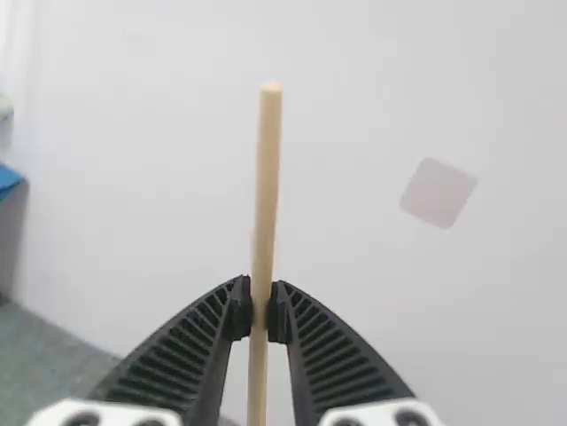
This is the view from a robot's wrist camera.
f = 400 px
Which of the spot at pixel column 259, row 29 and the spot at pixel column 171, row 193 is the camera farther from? the spot at pixel column 171, row 193
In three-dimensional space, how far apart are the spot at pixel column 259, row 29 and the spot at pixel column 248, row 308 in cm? I'd say 38.8 centimetres.
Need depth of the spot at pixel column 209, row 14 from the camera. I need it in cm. Its depth is about 44.5 centimetres.
